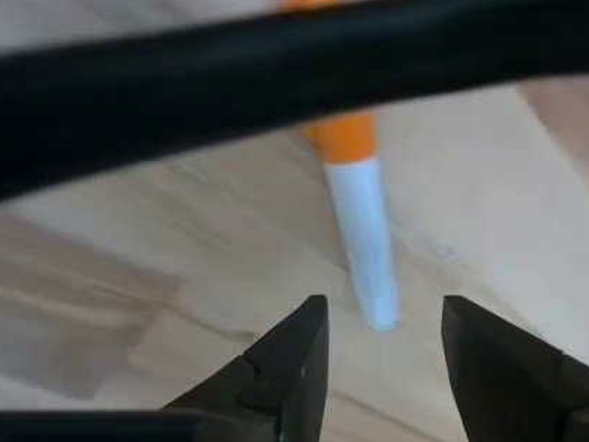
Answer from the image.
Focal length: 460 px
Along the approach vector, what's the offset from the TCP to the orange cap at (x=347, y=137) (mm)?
Approximately 5 millimetres.
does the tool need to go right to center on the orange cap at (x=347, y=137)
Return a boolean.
False
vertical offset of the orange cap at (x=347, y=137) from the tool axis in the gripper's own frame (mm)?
42 millimetres up.
